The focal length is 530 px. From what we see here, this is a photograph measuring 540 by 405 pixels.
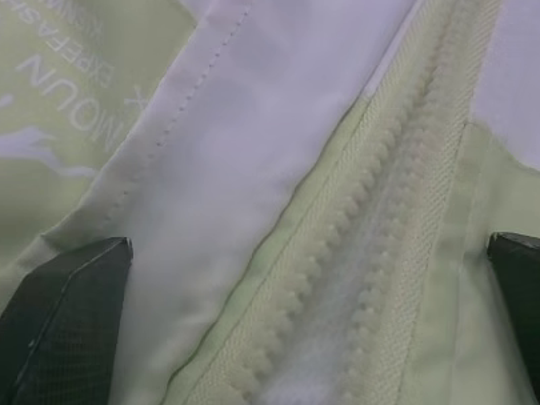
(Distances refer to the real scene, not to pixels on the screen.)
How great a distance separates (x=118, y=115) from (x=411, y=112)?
0.201ft

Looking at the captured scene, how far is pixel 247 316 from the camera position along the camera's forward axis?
9.4cm

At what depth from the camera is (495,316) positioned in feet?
0.320

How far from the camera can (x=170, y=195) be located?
0.341 feet

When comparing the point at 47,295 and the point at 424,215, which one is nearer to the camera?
the point at 47,295

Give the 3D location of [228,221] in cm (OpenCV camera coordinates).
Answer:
(-0.8, 0.4, 10.3)

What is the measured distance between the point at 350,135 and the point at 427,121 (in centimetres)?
1.7

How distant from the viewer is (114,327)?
91mm

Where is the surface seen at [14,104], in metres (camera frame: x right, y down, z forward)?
(-0.051, -0.019, 0.102)

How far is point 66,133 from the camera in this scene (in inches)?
4.02

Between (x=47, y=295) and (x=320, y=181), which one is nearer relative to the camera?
(x=47, y=295)

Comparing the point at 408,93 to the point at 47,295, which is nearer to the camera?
the point at 47,295

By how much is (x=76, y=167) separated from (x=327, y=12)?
69 millimetres

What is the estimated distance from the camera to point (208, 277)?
3.87 inches

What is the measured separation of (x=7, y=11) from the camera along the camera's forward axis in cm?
10.9

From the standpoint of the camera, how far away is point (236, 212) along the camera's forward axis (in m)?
0.104

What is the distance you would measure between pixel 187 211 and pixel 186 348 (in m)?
0.027

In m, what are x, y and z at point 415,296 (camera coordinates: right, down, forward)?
(0.026, 0.017, 0.096)

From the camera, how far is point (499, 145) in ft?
0.375

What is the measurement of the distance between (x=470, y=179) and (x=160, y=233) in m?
0.063
